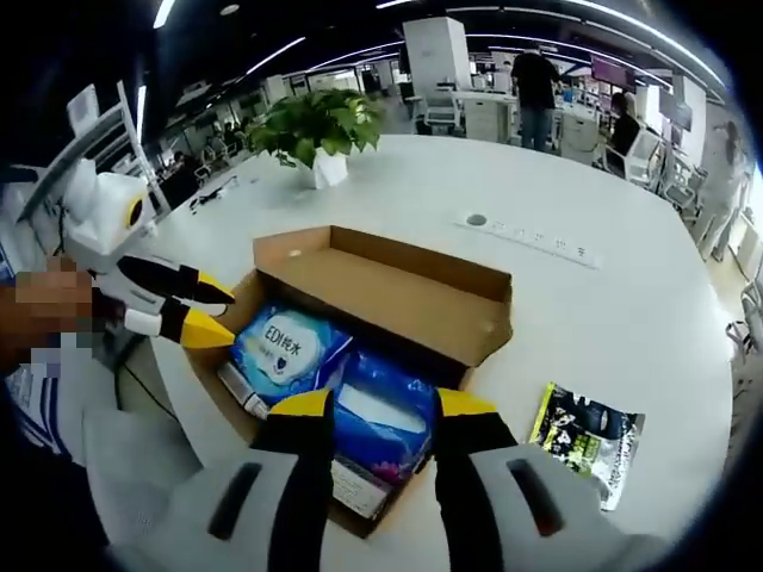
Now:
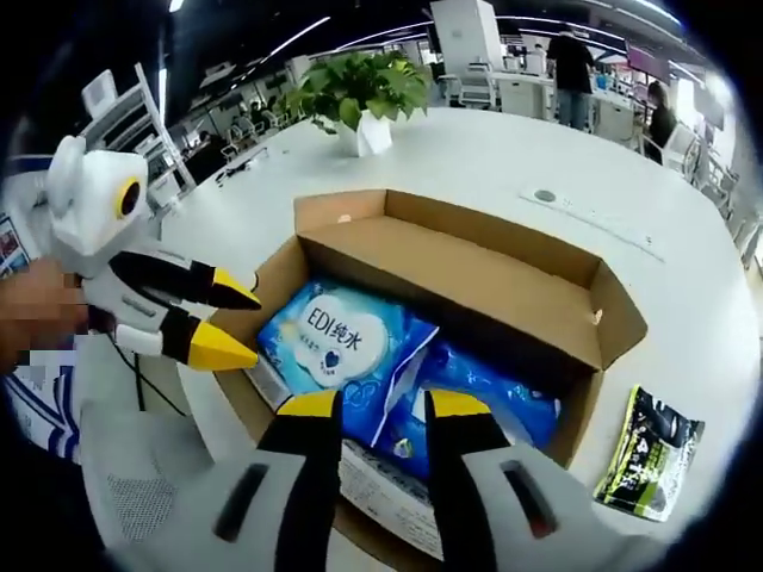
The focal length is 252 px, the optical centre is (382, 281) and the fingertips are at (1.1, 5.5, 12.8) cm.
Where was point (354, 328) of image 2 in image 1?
[297, 339]
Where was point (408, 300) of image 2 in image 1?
[335, 318]
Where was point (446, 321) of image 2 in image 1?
[359, 332]
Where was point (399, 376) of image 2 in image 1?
[328, 374]
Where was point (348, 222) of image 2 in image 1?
[298, 255]
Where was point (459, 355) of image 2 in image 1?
[369, 357]
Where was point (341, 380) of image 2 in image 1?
[287, 378]
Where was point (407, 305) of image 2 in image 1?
[332, 321]
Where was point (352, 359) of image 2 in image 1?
[295, 362]
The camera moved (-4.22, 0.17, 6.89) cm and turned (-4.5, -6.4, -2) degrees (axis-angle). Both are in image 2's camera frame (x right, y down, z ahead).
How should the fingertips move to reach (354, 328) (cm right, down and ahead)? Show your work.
Same point in image 1: (297, 339)
Lens distortion: too large to triangulate
Depth by eye ≈ 20.7 cm
Right of the camera = (x − centre x) × depth ÷ focal length = (354 − 382) × 20.7 ÷ 252 = -2.3 cm
Down from the camera = (y − centre y) × depth ÷ focal length = (328 − 281) × 20.7 ÷ 252 = 3.9 cm
Offset = (right, down, depth) − fingertips = (-2.3, 3.9, 20.7) − (1.1, 5.5, 12.8) = (-3.4, -1.6, 7.9) cm
Between the fingers? no
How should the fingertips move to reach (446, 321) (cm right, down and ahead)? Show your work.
Same point in image 1: (359, 332)
Lens distortion: small
With the camera's turn undone = (359, 332) rotated by (4.5, 6.4, 2) degrees = (386, 311)
Parallax in x = 386 − 446 = -60 px
Pixels from centre = 386 − 382 = 4 px
Depth = (focal length × move right − pixels from centre × move ahead) ÷ parallax = (252 × (-4.22) − 4 × 6.89) ÷ (-60) = (-1063.44 − 27.56) ÷ (-60) = -1091 ÷ (-60) = 18.2 cm
Right of the camera ≈ 4.8 cm
Down from the camera ≈ 3.0 cm
Offset = (right, down, depth) − fingertips = (4.8, 3.0, 18.2) − (1.1, 5.5, 12.8) = (3.7, -2.5, 5.4) cm
Between the fingers? no
